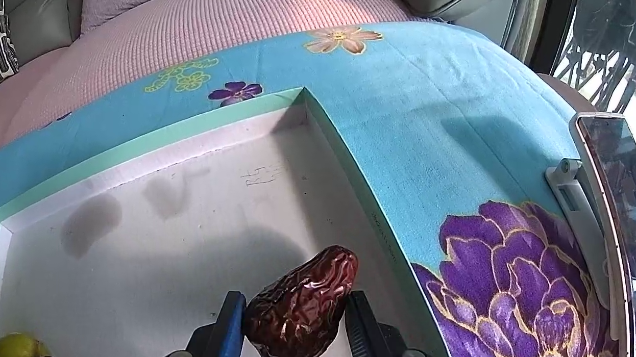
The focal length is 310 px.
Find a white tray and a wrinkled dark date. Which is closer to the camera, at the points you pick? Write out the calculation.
White tray: pixel (125, 252), depth ≈ 17.8 cm
Wrinkled dark date: pixel (292, 319), depth ≈ 10.6 cm
Comparison: 10.6 < 17.8
Closer: wrinkled dark date
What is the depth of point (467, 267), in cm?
14.5
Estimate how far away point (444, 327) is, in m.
0.132
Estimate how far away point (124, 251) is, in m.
0.179
